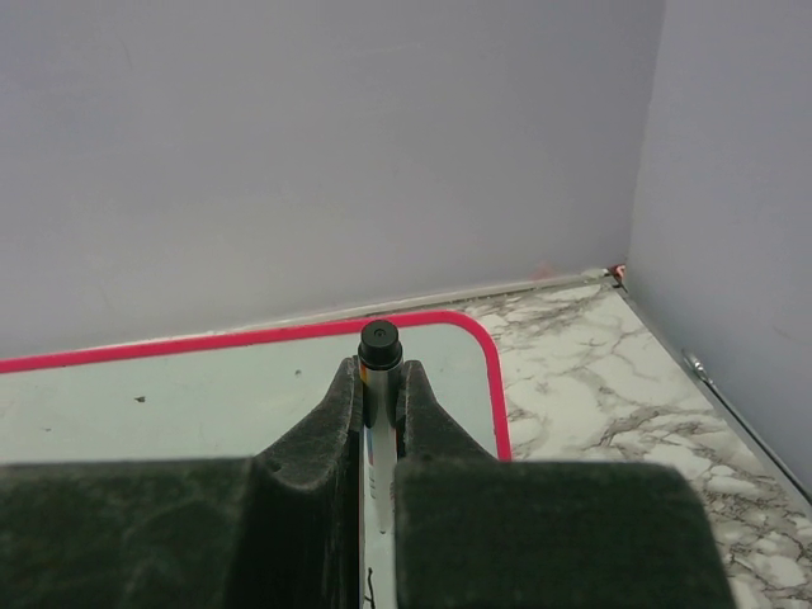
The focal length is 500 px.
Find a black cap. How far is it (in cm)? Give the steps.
Location: (378, 349)
Edge pixels: (379, 320), (379, 369)
Apparent size = 369 - 320 = 49 px
Physical size ≈ 1.2 cm
Distance = focal length * physical size / apparent size = 500 * 1.2 / 49 = 12.2 cm
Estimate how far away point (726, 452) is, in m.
0.42
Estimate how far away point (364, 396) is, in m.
0.12
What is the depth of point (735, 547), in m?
0.36
